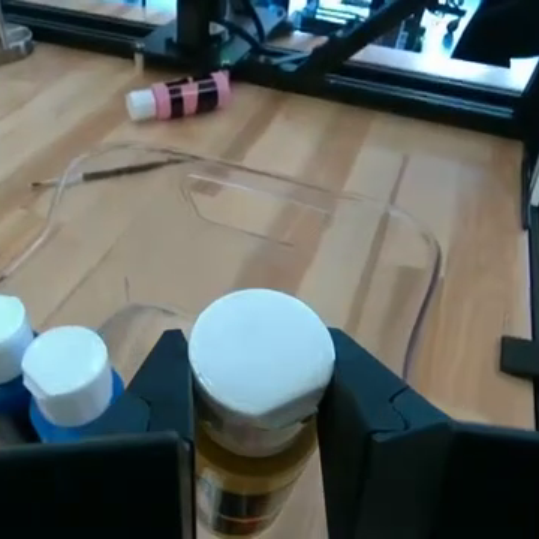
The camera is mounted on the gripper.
Q: Is the white cap at pixel (68, 372) neither left of the centre nor in the exact middle of the photo?
A: No
Q: Suppose you stand behind the camera facing the same way. Which shoulder, left or right, is the white cap at pixel (68, 372) farther from?
A: Right
